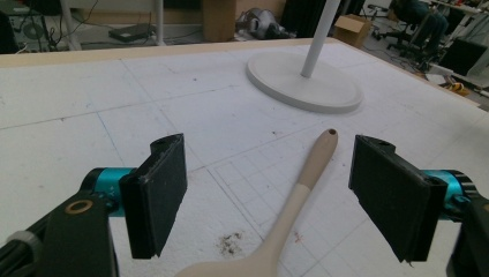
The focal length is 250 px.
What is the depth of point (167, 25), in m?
2.500
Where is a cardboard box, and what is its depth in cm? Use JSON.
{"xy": [352, 25], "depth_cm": 277.1}
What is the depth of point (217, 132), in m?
0.289
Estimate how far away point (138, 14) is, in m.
2.285
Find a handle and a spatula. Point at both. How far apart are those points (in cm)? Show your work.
Handle: at (326, 141), depth ≈ 28.5 cm
Spatula: at (257, 266), depth ≈ 17.7 cm
Offset in the image plane ≈ 12.2 cm
Depth offset = 28.5 − 17.7 = 10.8 cm
Total distance = √(offset in the image plane² + depth offset²) = √(12.2² + 10.8²) = 16.3 cm
